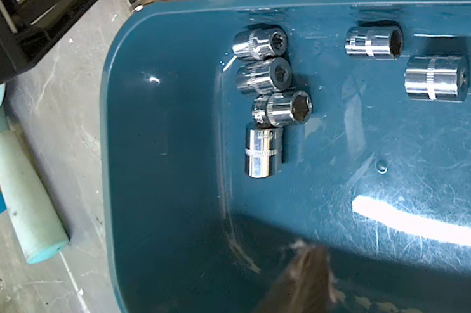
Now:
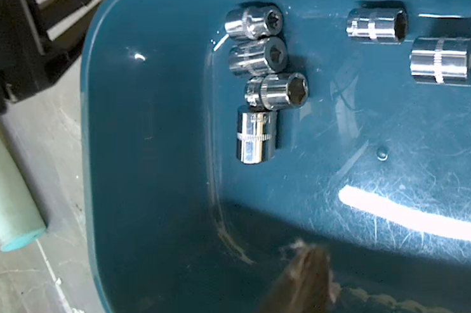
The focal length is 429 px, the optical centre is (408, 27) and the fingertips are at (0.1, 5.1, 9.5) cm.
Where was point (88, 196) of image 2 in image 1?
[107, 210]
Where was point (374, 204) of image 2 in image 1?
[375, 215]
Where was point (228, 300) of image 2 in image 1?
[239, 308]
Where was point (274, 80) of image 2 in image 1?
[279, 98]
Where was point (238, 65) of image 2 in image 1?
[246, 84]
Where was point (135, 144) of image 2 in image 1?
[151, 160]
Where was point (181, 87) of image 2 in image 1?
[193, 106]
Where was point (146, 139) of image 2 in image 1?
[161, 156]
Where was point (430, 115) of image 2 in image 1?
[425, 130]
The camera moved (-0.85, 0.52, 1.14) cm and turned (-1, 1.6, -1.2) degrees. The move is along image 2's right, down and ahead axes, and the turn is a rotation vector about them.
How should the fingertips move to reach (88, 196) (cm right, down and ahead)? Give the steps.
Match in image 1: (107, 210)
Lens distortion: small
Corrected for the turn = (107, 210) rotated by (1, -1.6, 1.2) degrees = (87, 198)
Parallax in y = 198 - 196 = 2 px, too small to triangulate
Estimated depth ≈ 19.7 cm
Right of the camera ≈ -14.8 cm
Down from the camera ≈ 7.3 cm
Offset = (right, down, depth) - fingertips = (-14.8, 7.3, 19.7) - (0.1, 5.1, 9.5) = (-14.9, 2.2, 10.2) cm
Would the fingertips close on that exact spot? no
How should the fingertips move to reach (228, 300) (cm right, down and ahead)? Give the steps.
Match in image 1: (239, 308)
Lens distortion: small
Corrected for the turn = (239, 308) rotated by (1, -1.6, 1.2) degrees = (221, 297)
Parallax in x = 221 - 228 = -7 px, too small to triangulate
Estimated depth ≈ 22.0 cm
Right of the camera ≈ -9.3 cm
Down from the camera ≈ 13.1 cm
Offset = (right, down, depth) - fingertips = (-9.3, 13.1, 22.0) - (0.1, 5.1, 9.5) = (-9.4, 8.0, 12.5) cm
Would the fingertips close on that exact spot? no
